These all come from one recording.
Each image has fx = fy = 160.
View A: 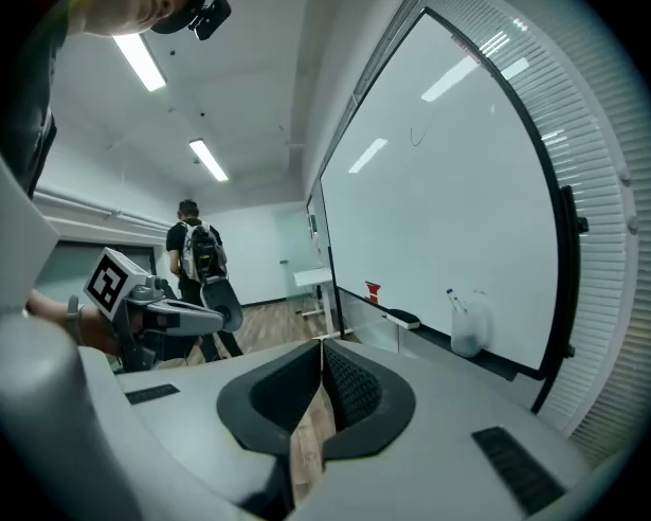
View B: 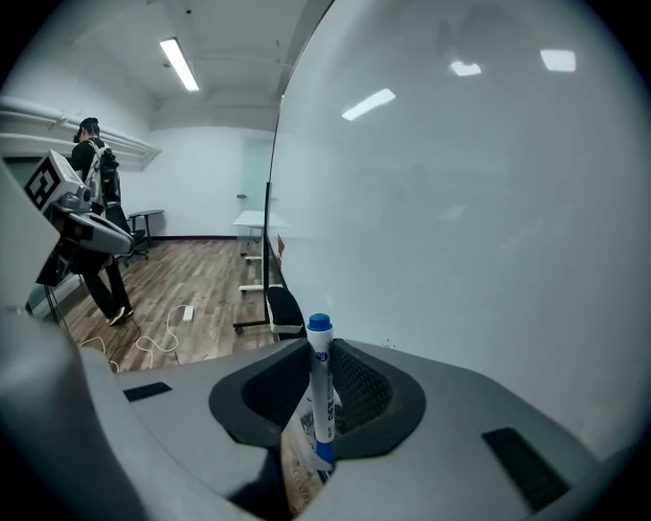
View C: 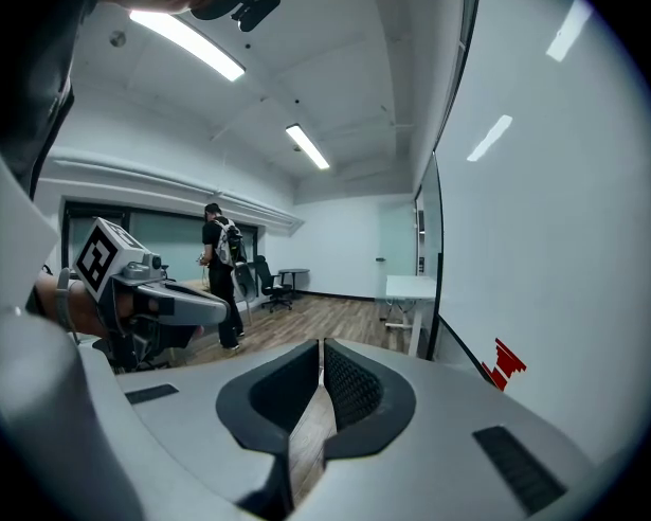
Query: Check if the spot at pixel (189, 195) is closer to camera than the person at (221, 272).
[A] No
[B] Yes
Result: A
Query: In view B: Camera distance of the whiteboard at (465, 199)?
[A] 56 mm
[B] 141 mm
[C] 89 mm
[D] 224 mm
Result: A
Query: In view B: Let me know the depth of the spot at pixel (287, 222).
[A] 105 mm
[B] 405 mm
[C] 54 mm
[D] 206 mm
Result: B
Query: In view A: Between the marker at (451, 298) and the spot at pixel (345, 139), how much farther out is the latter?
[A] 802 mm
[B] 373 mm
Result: B
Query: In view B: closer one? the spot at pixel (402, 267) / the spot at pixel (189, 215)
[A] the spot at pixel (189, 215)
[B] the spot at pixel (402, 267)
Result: B
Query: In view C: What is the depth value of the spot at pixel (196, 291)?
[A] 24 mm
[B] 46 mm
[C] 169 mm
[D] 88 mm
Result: C
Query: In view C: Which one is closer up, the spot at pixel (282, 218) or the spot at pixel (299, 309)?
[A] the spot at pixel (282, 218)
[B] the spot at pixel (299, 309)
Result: B
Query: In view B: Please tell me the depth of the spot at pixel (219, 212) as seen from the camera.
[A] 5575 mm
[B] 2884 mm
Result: B
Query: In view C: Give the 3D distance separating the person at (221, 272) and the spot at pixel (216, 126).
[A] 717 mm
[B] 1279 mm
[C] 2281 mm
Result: C
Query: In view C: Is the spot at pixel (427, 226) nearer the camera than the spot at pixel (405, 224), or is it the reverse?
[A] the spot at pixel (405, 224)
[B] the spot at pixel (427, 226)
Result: B
